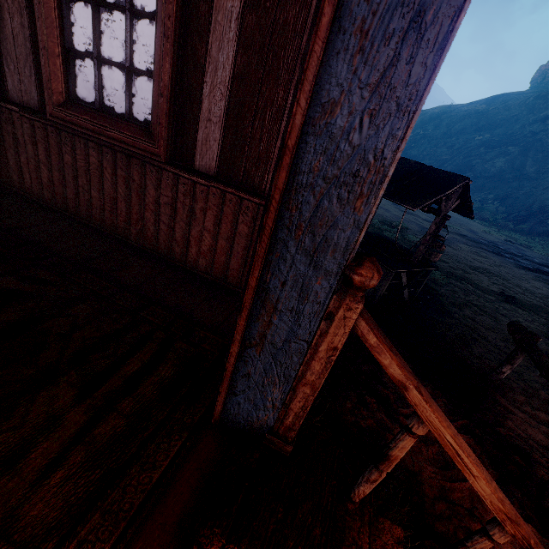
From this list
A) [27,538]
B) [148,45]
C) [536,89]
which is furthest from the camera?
[536,89]

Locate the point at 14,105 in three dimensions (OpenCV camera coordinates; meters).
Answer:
(-2.36, -1.53, 2.49)

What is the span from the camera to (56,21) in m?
2.02

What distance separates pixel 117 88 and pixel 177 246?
12.9ft

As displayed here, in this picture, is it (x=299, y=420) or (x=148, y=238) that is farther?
(x=148, y=238)

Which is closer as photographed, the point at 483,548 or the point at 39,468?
the point at 39,468

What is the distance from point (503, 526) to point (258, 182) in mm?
2148

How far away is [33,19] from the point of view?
83.9 inches

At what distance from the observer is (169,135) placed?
2.07m

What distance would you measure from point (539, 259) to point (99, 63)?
56.2 ft

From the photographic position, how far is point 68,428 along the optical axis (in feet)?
3.87

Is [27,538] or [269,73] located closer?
[27,538]

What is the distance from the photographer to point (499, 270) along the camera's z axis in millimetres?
9188

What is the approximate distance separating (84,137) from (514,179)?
110ft

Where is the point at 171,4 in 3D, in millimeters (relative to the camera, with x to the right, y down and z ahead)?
(-631, -1659, 1688)

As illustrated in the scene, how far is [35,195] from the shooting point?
112 inches

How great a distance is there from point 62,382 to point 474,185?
1318 inches

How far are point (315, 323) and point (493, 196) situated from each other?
31568 mm

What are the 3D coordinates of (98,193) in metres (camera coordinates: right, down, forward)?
(-1.63, -0.75, 2.54)

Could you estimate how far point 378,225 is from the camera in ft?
31.9

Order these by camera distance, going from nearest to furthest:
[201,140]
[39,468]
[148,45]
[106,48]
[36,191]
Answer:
[39,468] < [201,140] < [36,191] < [148,45] < [106,48]

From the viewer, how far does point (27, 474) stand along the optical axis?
1.02m

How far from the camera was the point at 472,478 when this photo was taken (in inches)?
39.8
